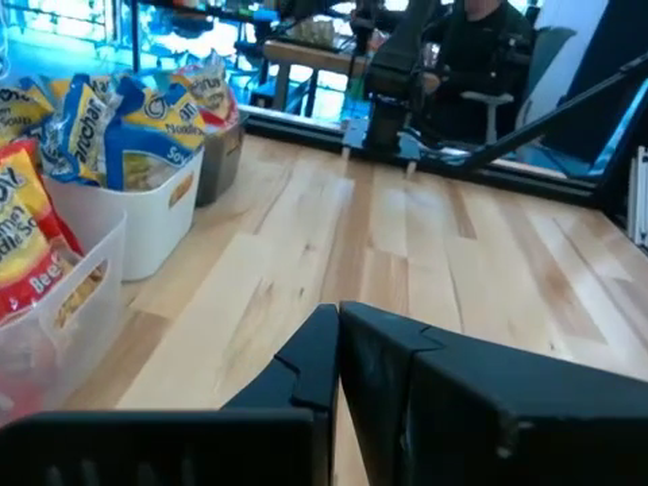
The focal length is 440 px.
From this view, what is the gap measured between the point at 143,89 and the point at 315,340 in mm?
285

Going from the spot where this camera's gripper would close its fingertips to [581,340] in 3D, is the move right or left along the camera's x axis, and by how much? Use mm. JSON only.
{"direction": "right", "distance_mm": 219}

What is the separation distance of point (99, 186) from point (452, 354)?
0.30 m

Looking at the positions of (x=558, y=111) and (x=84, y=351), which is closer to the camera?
(x=84, y=351)

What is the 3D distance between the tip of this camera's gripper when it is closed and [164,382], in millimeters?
197

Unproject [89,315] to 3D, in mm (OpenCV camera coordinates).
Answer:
(-141, 43, 253)

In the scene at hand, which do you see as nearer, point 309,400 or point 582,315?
point 309,400

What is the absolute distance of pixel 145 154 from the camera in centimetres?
31.3

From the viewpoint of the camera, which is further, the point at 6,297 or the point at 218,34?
the point at 218,34

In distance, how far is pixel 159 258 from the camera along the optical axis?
36.1 cm

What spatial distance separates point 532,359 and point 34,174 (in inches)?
11.56

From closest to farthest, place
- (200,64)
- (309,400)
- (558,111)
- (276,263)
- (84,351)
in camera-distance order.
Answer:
(309,400)
(84,351)
(276,263)
(200,64)
(558,111)

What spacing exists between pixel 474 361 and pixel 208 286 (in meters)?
0.32

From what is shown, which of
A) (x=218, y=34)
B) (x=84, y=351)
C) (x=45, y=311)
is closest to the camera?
(x=45, y=311)

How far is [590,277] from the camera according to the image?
50.4 cm

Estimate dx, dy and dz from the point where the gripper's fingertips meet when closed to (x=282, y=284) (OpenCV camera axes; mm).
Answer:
(-39, 16, 270)

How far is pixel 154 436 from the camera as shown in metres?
0.03

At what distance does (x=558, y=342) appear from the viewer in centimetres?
38.4

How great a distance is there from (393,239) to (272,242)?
140mm

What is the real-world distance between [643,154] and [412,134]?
33.4 centimetres

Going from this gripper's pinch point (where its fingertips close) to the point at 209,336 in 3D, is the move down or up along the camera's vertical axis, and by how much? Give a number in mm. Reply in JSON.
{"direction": "down", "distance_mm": 47}

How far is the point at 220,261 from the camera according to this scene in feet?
1.29

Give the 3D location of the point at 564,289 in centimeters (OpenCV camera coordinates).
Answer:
(24.9, 4.8, 46.7)

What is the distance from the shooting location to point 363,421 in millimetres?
82

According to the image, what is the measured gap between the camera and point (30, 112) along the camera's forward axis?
37.7cm

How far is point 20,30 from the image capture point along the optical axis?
3.09 metres

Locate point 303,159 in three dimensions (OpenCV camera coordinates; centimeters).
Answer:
(-3.4, -12.8, 67.5)
